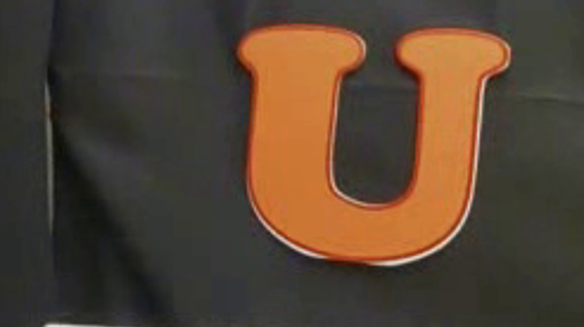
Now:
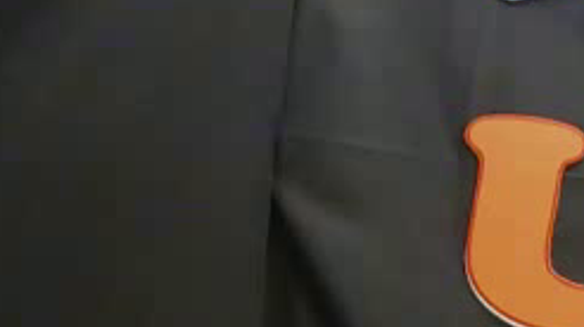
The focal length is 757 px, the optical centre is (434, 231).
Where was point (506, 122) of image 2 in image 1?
[280, 34]
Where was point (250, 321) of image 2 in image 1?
[53, 265]
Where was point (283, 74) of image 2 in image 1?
[61, 14]
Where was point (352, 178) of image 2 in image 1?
[133, 111]
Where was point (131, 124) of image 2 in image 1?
out of view
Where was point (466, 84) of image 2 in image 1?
out of view
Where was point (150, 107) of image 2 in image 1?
out of view
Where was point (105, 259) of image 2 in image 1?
out of view
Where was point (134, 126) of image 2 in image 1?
out of view
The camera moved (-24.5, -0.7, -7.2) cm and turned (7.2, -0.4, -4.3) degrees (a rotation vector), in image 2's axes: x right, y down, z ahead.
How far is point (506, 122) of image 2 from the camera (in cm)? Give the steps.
Match in image 1: (280, 34)
Lens distortion: too large to triangulate
Depth by eye: about 92.9 cm
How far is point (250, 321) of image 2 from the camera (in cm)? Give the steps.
Match in image 1: (53, 265)
Lens distortion: too large to triangulate
Depth by eye: about 92.8 cm
